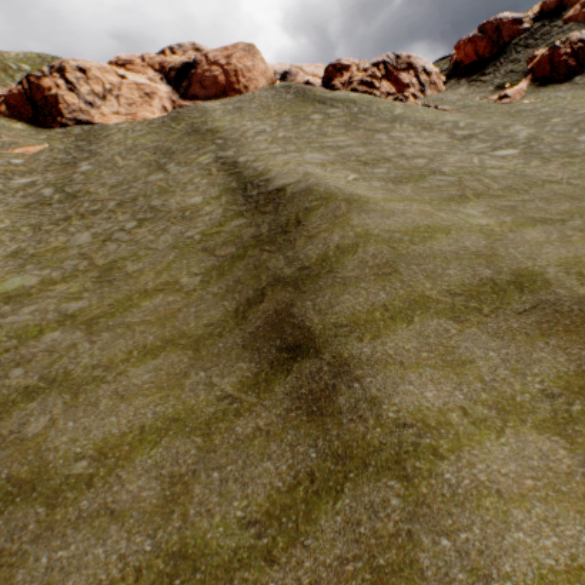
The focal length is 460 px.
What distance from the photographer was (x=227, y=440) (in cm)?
942

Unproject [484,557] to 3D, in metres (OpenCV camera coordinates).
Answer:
(2.57, 3.52, 5.93)

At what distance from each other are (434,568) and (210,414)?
5653 mm

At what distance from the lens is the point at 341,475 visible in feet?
25.3

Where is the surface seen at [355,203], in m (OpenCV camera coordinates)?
(2.26, -3.12, 15.59)

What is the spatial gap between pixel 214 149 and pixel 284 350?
19.9 metres

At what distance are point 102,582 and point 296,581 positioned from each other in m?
3.25

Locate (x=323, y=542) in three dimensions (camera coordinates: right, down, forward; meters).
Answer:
(0.50, 3.73, 6.99)

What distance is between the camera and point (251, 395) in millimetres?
10243

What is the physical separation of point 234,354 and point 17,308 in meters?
9.42

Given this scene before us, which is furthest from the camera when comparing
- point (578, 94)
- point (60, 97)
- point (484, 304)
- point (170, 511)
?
point (60, 97)

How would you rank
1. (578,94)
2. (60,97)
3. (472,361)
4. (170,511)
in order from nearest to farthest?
1. (170,511)
2. (472,361)
3. (578,94)
4. (60,97)

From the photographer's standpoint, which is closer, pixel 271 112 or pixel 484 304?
pixel 484 304

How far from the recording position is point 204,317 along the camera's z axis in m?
13.8

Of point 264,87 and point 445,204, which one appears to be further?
point 264,87

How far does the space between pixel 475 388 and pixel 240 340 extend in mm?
6079

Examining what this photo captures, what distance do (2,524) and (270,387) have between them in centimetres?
543

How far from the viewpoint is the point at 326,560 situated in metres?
6.78

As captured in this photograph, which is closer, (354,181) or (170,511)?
(170,511)

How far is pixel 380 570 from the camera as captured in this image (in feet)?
20.6

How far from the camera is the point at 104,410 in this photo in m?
11.4

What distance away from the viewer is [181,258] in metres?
17.3

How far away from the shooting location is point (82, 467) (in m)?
10.1
